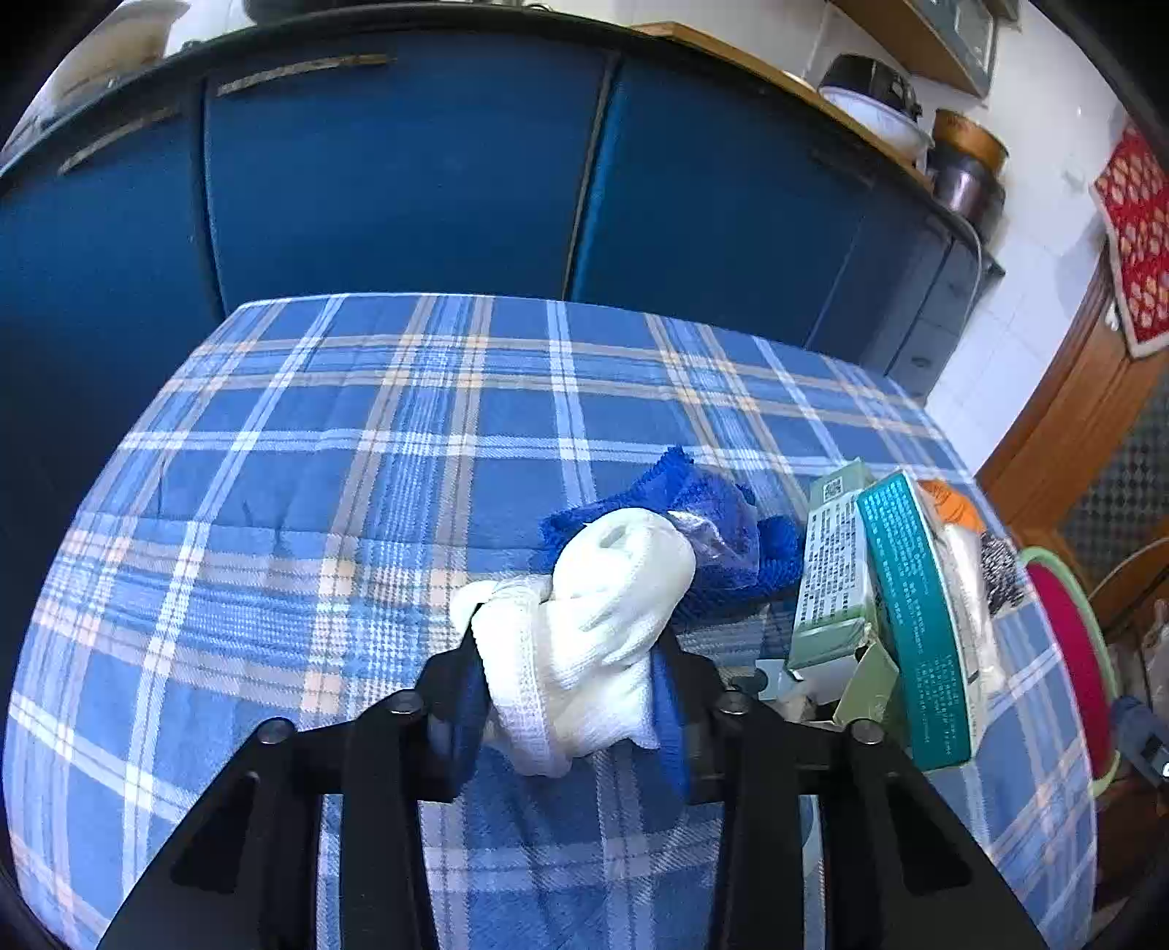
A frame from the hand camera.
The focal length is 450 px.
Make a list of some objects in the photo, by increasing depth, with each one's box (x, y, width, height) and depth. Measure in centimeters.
1. green box: [856, 471, 130, 299], 9.0 cm
2. green box: [788, 459, 91, 210], 11.2 cm
3. blue cloth: [531, 446, 271, 179], 12.6 cm
4. orange packet: [920, 480, 66, 55], 18.1 cm
5. blue cabinet: [571, 61, 301, 285], 43.1 cm
6. blue cabinet: [808, 182, 144, 191], 58.5 cm
7. blue cabinet: [887, 320, 72, 80], 89.7 cm

